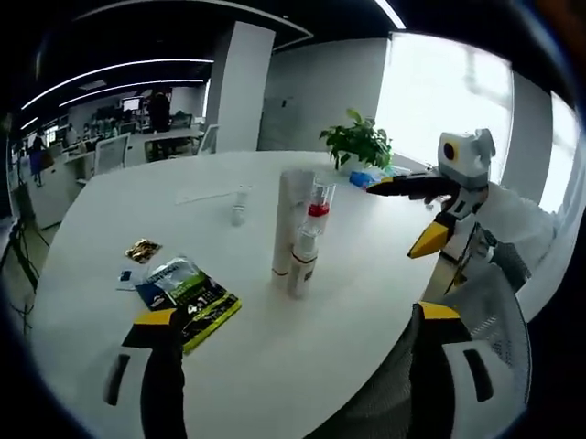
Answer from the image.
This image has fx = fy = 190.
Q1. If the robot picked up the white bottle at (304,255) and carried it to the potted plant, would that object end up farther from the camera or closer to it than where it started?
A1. Farther

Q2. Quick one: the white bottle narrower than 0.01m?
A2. No

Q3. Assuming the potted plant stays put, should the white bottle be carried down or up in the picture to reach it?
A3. Up

